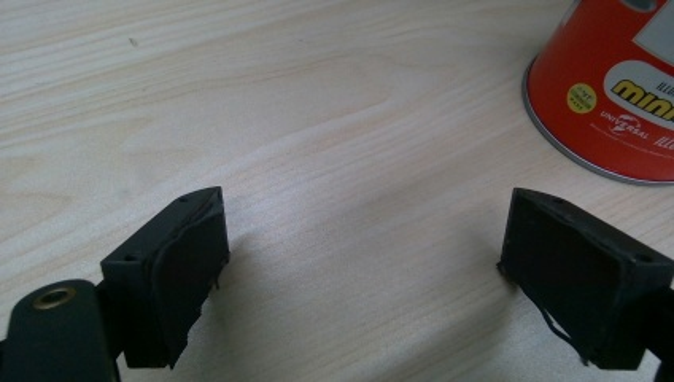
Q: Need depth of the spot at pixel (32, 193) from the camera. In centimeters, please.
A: From the lens, the spot at pixel (32, 193) is about 11.2 cm away.
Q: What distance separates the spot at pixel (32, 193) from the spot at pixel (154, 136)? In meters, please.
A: The vector from the spot at pixel (32, 193) to the spot at pixel (154, 136) has a length of 0.041 m.
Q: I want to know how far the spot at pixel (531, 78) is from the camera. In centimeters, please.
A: The range from the camera to the spot at pixel (531, 78) is 12.8 cm.
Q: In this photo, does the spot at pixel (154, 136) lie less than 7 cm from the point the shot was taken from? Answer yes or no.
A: No.
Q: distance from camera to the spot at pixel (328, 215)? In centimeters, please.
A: The camera sees the spot at pixel (328, 215) at a depth of 10.8 cm.
